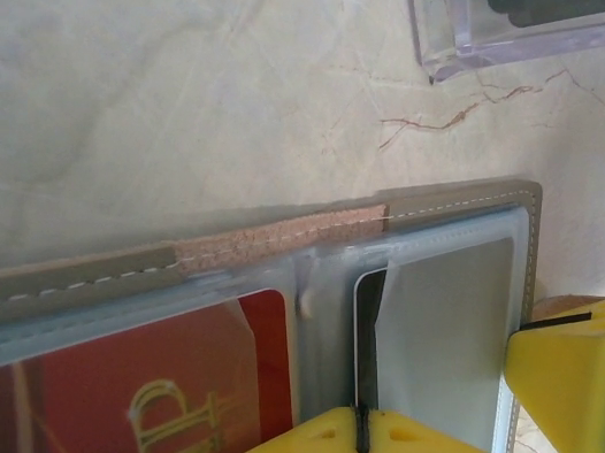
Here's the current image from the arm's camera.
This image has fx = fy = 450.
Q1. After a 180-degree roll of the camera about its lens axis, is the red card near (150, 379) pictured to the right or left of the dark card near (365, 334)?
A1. Right.

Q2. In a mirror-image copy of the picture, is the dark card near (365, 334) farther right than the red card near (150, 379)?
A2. No.

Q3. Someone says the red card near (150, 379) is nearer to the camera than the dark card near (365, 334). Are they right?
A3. Yes.

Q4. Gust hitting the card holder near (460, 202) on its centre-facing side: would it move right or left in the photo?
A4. Right.

